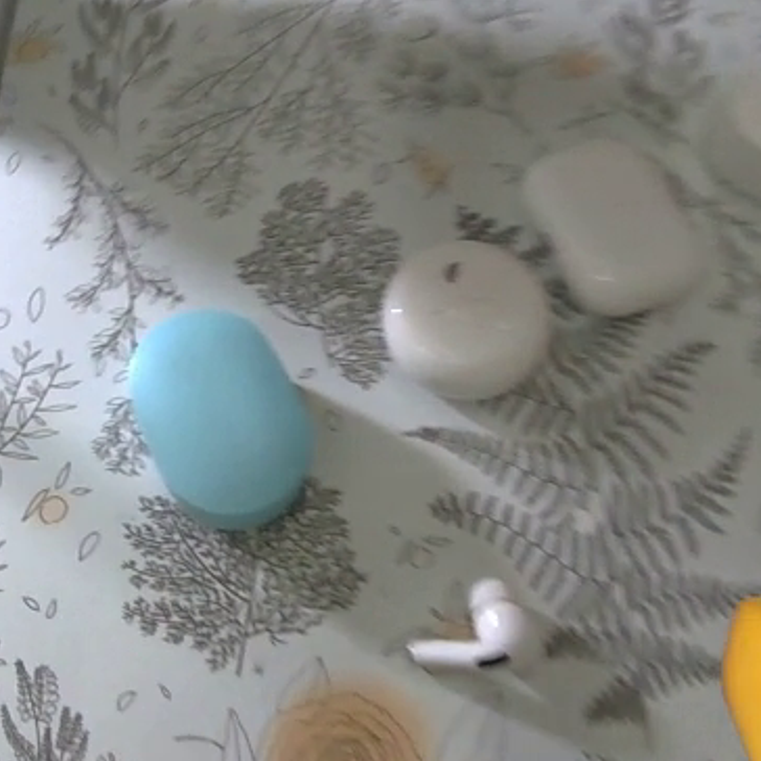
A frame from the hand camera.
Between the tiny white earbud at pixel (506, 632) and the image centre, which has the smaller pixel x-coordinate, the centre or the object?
the centre
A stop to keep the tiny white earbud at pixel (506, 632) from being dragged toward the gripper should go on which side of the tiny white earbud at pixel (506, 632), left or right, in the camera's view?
left
